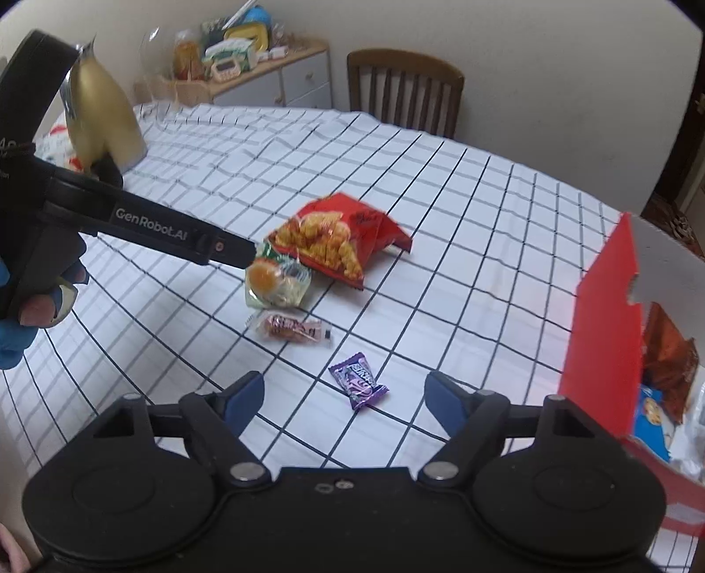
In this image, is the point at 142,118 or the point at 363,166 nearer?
the point at 363,166

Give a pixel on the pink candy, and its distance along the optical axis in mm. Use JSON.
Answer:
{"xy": [293, 329], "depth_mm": 257}

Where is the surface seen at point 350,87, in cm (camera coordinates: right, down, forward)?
(1.9, -78.9, 102.9)

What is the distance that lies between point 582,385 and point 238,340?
270mm

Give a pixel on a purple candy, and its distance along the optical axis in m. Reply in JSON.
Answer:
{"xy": [359, 381], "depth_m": 0.232}

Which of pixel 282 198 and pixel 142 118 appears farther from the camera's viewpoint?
pixel 142 118

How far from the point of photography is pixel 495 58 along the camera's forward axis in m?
0.750

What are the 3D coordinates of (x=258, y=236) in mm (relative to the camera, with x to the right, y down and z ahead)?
(-94, -69, 341)

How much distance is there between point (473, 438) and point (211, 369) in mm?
229

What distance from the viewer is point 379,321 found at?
0.272 metres

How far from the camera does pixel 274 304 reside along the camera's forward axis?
0.915ft

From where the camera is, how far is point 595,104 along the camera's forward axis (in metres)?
0.674

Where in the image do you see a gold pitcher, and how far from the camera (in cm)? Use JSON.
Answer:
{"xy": [102, 110], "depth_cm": 38.0}

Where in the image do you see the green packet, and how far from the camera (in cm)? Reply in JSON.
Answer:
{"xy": [276, 282], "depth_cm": 26.1}

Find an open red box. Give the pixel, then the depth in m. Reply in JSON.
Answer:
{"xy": [604, 331], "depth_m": 0.178}

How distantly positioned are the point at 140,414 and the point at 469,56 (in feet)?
3.860

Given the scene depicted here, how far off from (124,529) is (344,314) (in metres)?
0.246

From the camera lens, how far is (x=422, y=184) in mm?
389

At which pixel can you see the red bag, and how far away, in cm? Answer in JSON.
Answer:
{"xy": [344, 238], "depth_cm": 24.6}

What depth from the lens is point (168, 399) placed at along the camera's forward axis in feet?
0.760

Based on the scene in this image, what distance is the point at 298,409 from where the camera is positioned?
0.228 metres

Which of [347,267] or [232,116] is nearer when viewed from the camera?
[347,267]

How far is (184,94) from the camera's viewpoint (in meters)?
0.622
